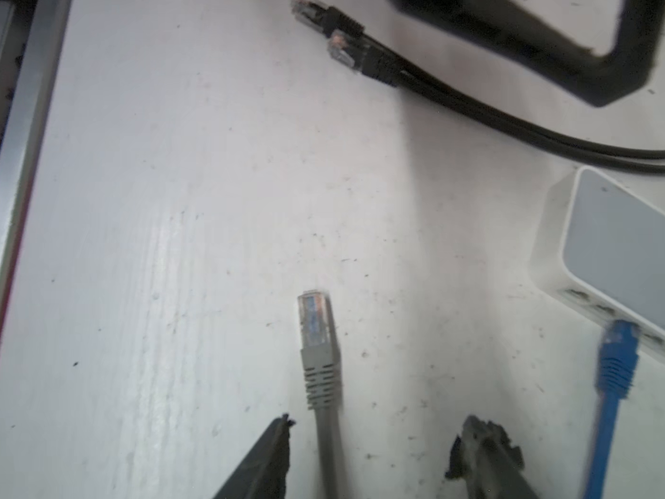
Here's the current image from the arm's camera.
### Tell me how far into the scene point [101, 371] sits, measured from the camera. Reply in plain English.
Point [101, 371] sits about 13.3 cm away.

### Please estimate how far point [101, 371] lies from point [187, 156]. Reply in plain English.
Approximately 9.1 cm.

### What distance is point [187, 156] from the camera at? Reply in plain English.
Somewhere near 16.3 cm.

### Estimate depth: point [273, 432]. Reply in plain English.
8.7 cm.

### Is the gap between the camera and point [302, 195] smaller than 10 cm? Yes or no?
No

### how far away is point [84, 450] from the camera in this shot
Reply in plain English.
Roughly 12.5 cm.

